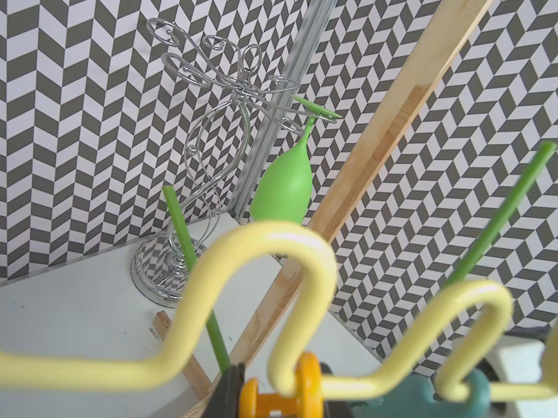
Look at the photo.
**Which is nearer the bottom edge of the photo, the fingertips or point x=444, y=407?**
point x=444, y=407

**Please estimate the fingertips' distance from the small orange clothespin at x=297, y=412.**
2.2 cm

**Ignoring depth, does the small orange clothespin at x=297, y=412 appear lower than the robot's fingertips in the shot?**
yes

